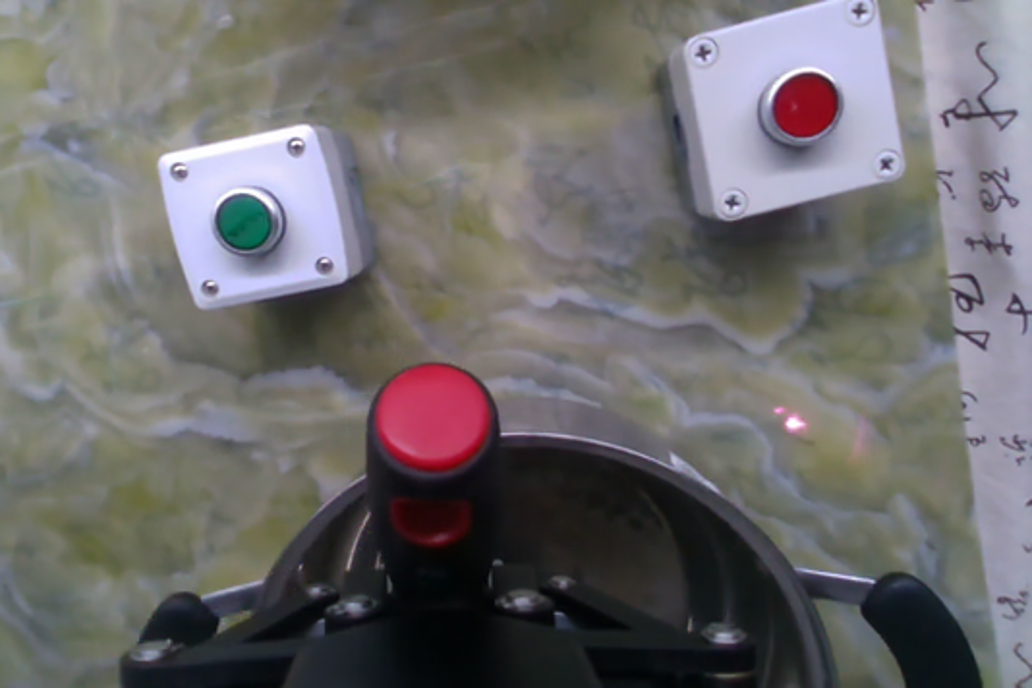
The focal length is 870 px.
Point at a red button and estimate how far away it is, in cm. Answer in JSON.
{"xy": [802, 103], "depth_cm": 33.0}
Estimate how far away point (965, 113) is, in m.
0.41
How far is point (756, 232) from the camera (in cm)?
43.3
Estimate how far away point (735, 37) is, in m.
0.34
